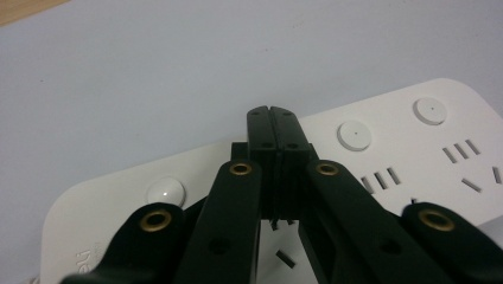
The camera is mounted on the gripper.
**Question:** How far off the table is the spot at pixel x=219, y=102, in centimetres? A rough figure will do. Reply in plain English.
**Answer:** Its height is 0 cm.

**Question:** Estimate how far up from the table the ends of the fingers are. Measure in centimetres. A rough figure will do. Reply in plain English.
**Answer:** The drop is 4 cm.

